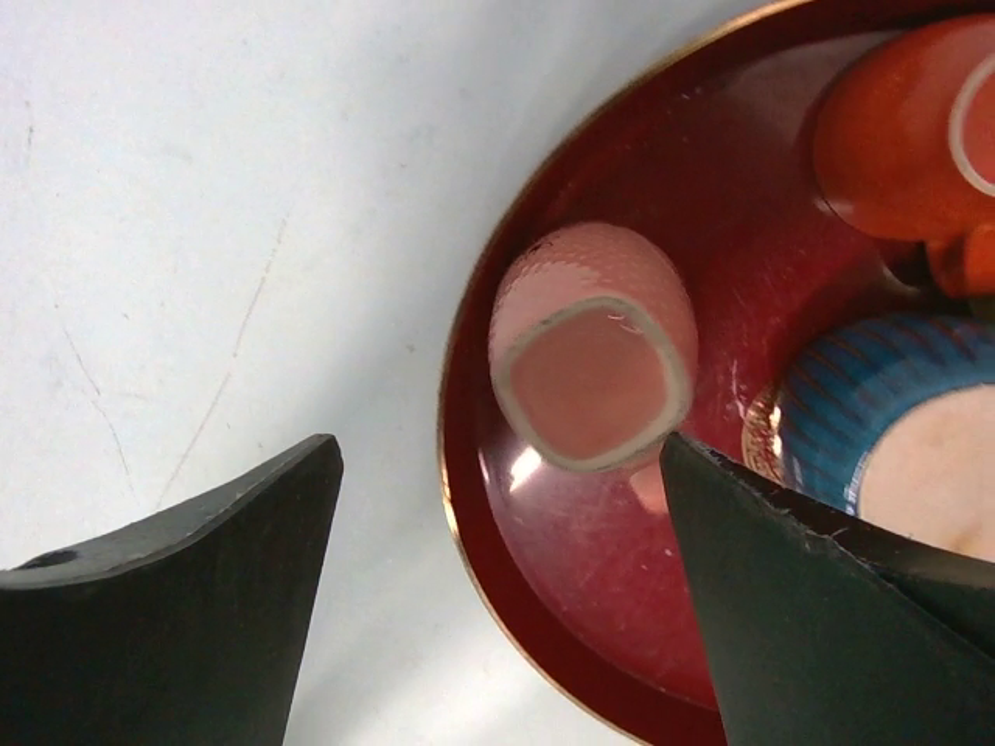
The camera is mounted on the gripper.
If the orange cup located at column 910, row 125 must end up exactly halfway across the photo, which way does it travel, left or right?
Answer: Left.
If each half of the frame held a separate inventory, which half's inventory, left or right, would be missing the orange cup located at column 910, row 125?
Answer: Left.
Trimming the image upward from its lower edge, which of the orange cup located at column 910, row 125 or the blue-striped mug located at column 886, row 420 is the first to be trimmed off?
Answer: The blue-striped mug.
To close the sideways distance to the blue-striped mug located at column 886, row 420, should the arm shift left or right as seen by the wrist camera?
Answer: Right.
